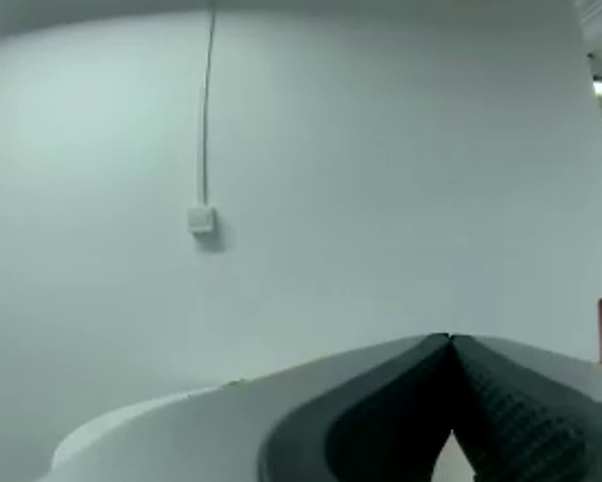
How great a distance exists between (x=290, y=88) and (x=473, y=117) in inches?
31.12

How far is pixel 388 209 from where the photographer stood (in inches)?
49.20

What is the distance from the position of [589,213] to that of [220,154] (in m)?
1.72

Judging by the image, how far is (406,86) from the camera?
1.23 metres

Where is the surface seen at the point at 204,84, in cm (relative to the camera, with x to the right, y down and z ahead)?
(-40.0, -57.1, 126.0)

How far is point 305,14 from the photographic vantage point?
123.9 centimetres

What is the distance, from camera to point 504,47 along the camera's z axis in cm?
120.4

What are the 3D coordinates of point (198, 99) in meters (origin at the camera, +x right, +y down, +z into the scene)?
(-0.415, -0.508, 1.262)

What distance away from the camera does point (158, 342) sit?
128.4cm

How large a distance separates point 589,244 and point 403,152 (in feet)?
3.57

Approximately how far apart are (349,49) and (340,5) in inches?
8.85

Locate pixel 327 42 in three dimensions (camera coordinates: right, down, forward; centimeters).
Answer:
(5.5, -79.9, 124.0)

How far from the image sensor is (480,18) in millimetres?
1206

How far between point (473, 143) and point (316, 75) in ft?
2.38

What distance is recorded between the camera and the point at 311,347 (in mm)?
1272

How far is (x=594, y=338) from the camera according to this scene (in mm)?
1242

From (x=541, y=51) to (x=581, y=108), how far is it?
391 millimetres

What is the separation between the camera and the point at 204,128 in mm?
1263
